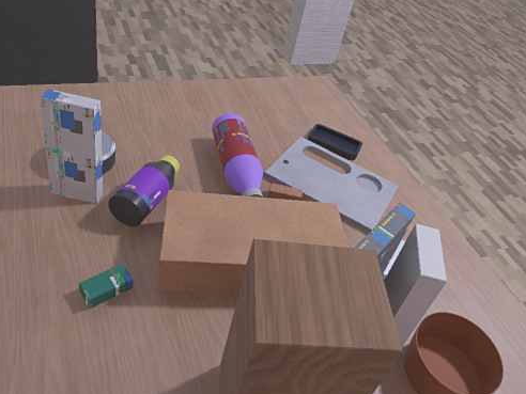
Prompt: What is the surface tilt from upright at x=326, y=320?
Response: about 90 deg

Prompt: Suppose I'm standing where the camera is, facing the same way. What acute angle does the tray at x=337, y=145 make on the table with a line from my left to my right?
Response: about 25 deg

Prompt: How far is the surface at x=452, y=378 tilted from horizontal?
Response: about 0 deg

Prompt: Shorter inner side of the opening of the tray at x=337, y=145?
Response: about 4 cm

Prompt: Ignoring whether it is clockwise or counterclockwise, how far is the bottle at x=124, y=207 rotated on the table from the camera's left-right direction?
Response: about 68 deg

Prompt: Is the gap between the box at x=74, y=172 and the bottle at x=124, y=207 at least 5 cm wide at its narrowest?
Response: no

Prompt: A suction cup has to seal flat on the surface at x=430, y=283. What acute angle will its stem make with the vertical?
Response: about 89 deg

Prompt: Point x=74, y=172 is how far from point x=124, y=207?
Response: about 8 cm

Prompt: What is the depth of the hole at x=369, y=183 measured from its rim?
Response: about 1 cm

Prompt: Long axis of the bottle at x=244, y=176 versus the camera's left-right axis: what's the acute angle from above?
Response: about 75 deg

